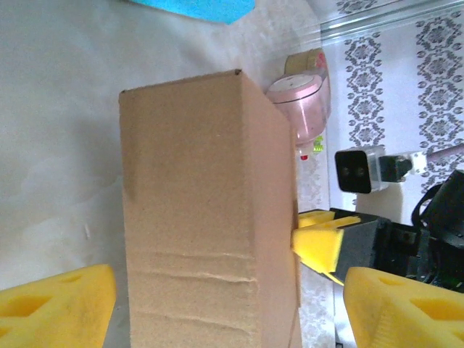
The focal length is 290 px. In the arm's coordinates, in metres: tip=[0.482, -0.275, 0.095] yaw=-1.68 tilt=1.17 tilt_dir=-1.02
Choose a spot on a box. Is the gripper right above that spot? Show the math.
Box: at (206, 196)
Spot straight below the gripper: (177, 273)
Error right in the image ≈ -0.001 m
Error up in the image ≈ 0.028 m
Image right, in the arm's axes = (cos(yaw), sin(yaw)) = (cos(-1.68), sin(-1.68)) = (-0.109, -0.994)
Image up, in the arm's axes = (-sin(yaw), cos(yaw)) = (0.994, -0.109)
Move = error right × image right + error up × image up = -0.001 × (-0.109, -0.994) + 0.028 × (0.994, -0.109) = (0.028, -0.002) m
Goal = tip + move = (0.482, -0.275) + (0.028, -0.002) = (0.510, -0.277) m
Distance to move = √(0.028² + (-0.002)²) = 0.028 m
Lined up (within 0.02 m)? 0.028 ≥ 0.02, so no
